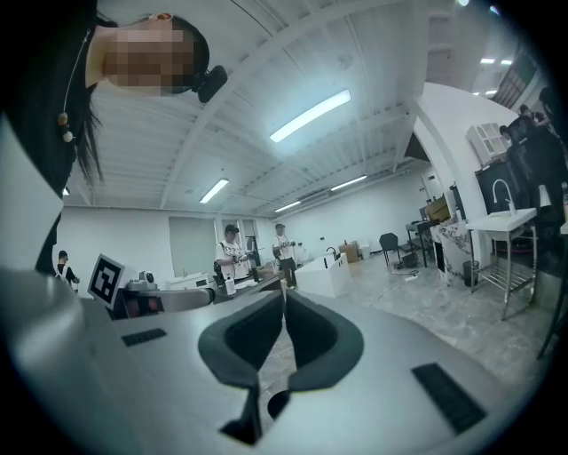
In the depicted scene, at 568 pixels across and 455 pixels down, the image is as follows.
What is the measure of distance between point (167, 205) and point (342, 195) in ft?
18.860

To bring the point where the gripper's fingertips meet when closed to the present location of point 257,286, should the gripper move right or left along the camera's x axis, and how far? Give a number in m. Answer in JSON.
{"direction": "left", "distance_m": 0.265}

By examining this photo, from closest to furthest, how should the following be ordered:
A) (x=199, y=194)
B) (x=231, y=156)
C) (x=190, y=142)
(x=190, y=142) < (x=231, y=156) < (x=199, y=194)

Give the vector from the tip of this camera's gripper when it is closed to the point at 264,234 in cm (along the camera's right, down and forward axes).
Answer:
(-74.6, 28.3, 559.6)

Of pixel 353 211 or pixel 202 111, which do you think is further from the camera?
pixel 353 211

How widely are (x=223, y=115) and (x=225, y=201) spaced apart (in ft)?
9.728

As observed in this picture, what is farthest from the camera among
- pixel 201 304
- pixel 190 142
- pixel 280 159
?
pixel 280 159

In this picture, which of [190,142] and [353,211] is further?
[353,211]

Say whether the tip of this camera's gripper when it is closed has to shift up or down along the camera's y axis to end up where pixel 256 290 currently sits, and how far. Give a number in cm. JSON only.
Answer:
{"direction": "down", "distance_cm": 64.5}

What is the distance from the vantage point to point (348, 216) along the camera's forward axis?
4.771 meters

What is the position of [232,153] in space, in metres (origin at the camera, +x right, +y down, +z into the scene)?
(-0.927, -1.348, 2.200)

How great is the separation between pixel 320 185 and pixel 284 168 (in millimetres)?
1723

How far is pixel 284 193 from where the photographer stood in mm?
4567

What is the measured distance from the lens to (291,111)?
5.258 ft

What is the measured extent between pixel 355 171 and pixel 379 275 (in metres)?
2.904

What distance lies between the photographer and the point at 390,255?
3432 millimetres

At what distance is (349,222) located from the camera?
4753mm

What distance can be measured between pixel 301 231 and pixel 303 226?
0.243m

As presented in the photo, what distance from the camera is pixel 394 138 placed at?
2349 millimetres

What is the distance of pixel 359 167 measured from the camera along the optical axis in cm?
338.6

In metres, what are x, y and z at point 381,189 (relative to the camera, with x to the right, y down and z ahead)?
(3.569, -1.324, 4.094)

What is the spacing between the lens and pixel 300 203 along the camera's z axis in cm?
514.3

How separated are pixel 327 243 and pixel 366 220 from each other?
5.638ft

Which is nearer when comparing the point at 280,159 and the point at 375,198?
the point at 280,159

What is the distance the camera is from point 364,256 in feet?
13.804

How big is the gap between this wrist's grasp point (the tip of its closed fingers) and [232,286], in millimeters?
1282

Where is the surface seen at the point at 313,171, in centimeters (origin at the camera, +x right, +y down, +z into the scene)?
(88.1, -153.1, 354.8)
